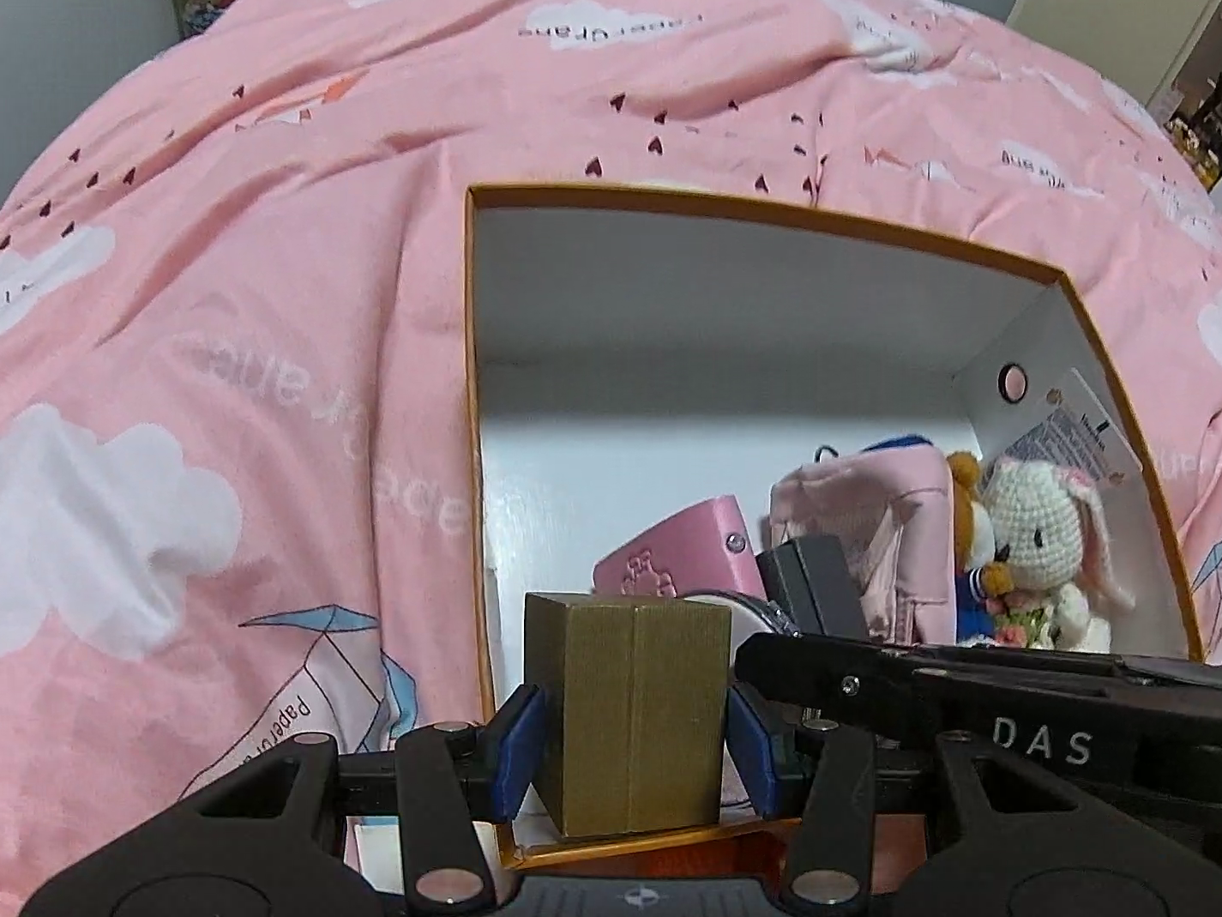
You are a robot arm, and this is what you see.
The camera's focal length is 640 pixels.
What width must the gripper clear to close on the gold-brown box?
Around 3.9 centimeters across.

between the gold-brown box and the pink bedspread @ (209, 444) which is further from camera
The pink bedspread is more distant.

